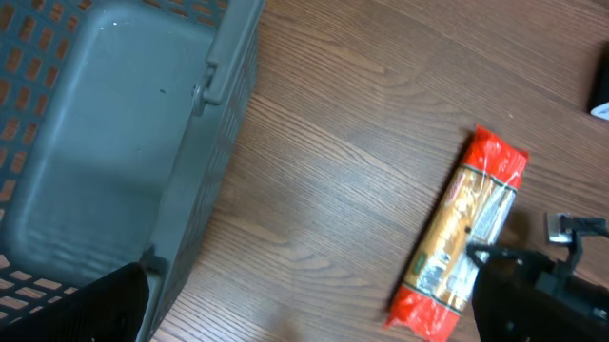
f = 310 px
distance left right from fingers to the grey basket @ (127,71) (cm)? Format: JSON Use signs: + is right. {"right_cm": -24}
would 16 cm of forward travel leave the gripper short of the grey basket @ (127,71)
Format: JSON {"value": true}
